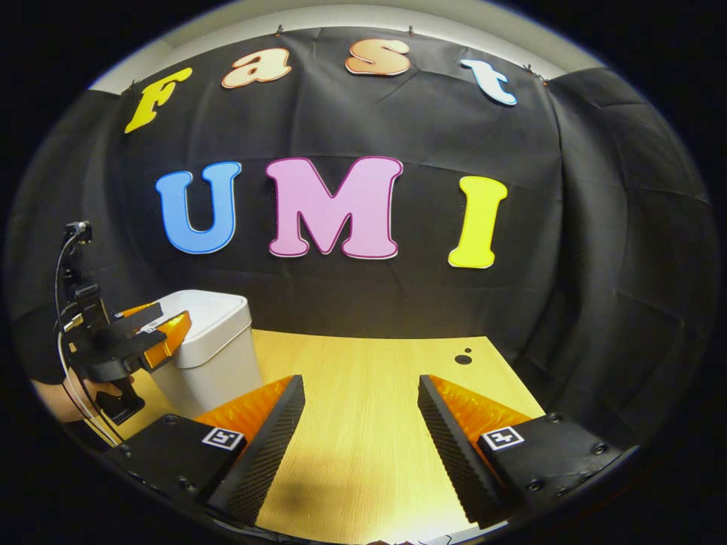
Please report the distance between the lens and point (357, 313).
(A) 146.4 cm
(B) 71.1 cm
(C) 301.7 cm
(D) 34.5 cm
(B)
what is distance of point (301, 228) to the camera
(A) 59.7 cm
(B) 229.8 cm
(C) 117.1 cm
(A)
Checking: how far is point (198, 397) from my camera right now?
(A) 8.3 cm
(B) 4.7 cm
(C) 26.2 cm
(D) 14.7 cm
(C)
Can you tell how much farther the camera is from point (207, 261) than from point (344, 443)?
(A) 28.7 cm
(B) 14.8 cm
(A)
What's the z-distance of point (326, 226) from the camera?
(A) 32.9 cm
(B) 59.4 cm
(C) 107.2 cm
(B)
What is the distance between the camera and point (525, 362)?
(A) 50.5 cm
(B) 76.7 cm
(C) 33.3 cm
(B)
